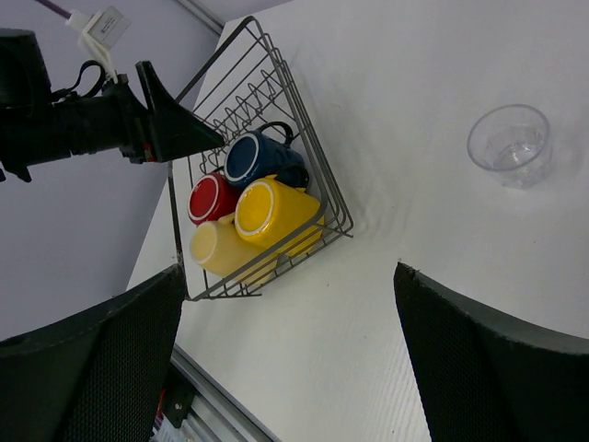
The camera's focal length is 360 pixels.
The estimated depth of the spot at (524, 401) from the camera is 6.6 centimetres.
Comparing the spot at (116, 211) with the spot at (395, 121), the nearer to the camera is the spot at (395, 121).
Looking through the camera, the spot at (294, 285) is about 51.0 centimetres away.
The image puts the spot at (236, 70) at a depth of 77.8 centimetres.
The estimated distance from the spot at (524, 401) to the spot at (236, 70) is 81.5 centimetres.
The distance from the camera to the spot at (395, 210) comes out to 44.0 centimetres.
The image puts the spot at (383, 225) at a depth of 44.6 centimetres.
